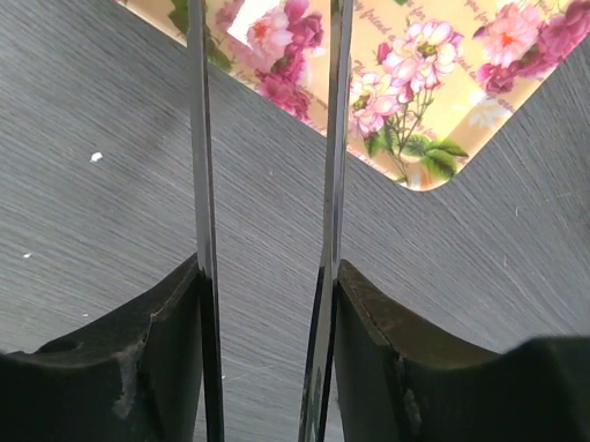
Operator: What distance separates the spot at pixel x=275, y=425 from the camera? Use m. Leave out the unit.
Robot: 0.375
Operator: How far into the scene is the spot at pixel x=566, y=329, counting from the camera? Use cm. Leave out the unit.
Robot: 44.5
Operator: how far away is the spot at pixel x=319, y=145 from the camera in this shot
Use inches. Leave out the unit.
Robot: 8.9
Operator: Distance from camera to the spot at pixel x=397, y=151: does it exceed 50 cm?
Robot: No
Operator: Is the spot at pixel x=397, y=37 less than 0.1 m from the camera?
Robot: No
